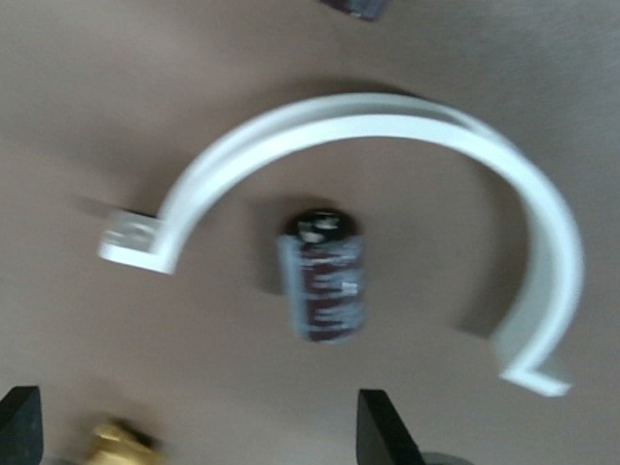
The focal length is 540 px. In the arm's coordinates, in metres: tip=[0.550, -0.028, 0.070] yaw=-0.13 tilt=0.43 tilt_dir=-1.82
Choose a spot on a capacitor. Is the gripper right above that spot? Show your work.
Capacitor: pixel (321, 242)
Going straight down, the gripper lands at: (217, 266)
Error right in the picture ~ 0.041 m
Error up in the picture ~ 0.028 m
Picture right, in the arm's axes = (cos(yaw), sin(yaw)) = (cos(-0.13), sin(-0.13)) = (0.992, -0.130)
Picture up, in the arm's axes = (-sin(yaw), cos(yaw)) = (0.130, 0.992)
Move = error right * picture right + error up * picture up = 0.041 * (0.992, -0.130) + 0.028 * (0.130, 0.992) = (0.044, 0.022) m
Target = tip + move = (0.550, -0.028) + (0.044, 0.022) = (0.594, -0.006) m
Length of the move = sqrt(0.044**2 + 0.022**2) = 0.049 m
Lined up (within 0.02 m)? 0.049 >= 0.02, so no
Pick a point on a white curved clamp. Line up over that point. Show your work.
White curved clamp: pixel (137, 240)
Going straight down, the gripper lands at: (217, 266)
Error right in the picture ~ -0.028 m
Error up in the picture ~ 0.025 m
Picture right, in the arm's axes = (cos(yaw), sin(yaw)) = (cos(-0.13), sin(-0.13)) = (0.992, -0.130)
Picture up, in the arm's axes = (-sin(yaw), cos(yaw)) = (0.130, 0.992)
Move = error right * picture right + error up * picture up = -0.028 * (0.992, -0.130) + 0.025 * (0.130, 0.992) = (-0.025, 0.028) m
Target = tip + move = (0.550, -0.028) + (-0.025, 0.028) = (0.525, 0.000) m
Length of the move = sqrt((-0.025)**2 + 0.028**2) = 0.038 m
Lined up before moving (within 0.02 m)? 0.038 >= 0.02, so no
